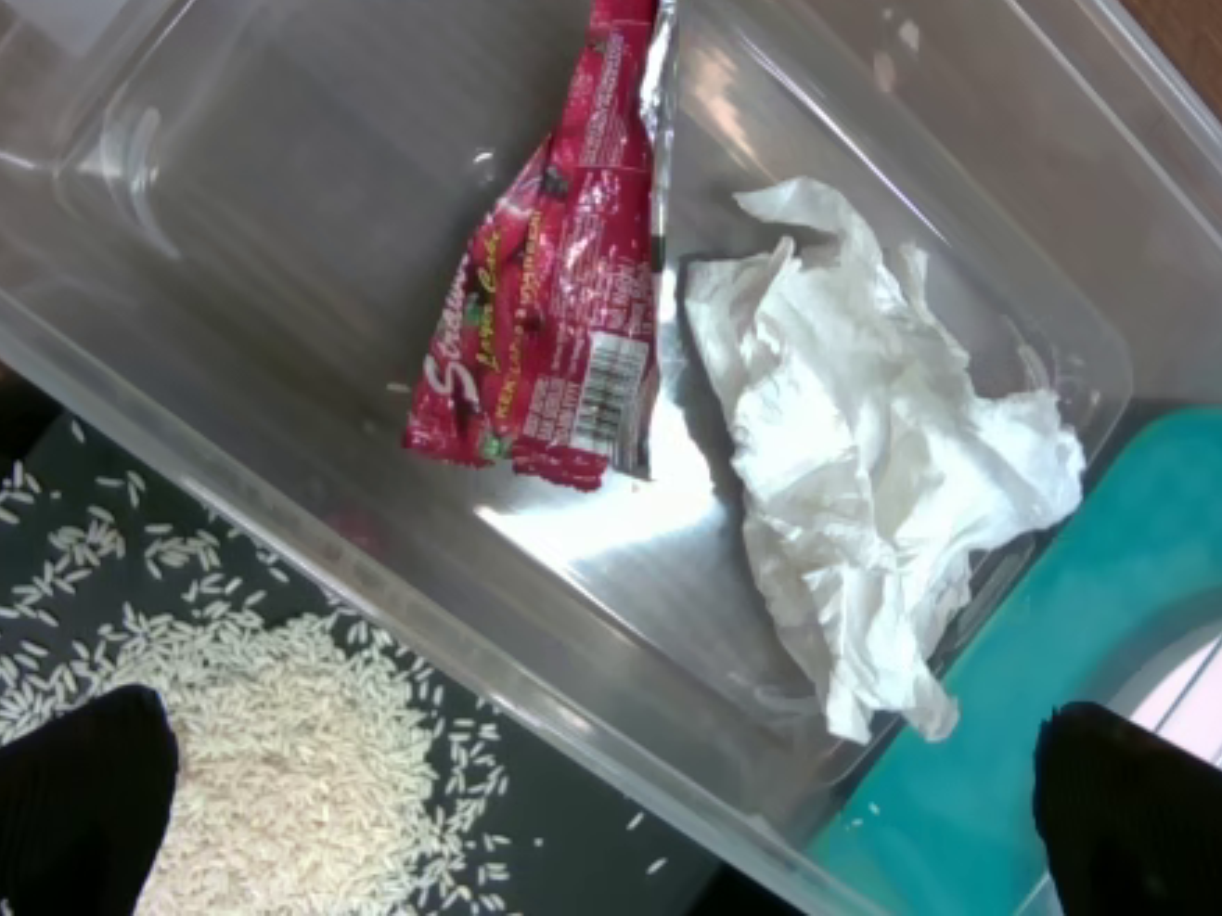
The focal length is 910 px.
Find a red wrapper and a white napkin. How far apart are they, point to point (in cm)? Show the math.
Red wrapper: at (535, 388), depth ≈ 25.2 cm
White napkin: at (900, 471), depth ≈ 25.6 cm
Gap across the image ≈ 10.5 cm
Depth gap = 25.6 − 25.2 = 0.4 cm
Total distance = √(gap across the image² + depth gap²) = √(10.5² + 0.4²) = 10.5 cm
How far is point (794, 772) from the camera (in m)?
0.305
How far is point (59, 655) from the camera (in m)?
0.249
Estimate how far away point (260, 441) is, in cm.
25.4
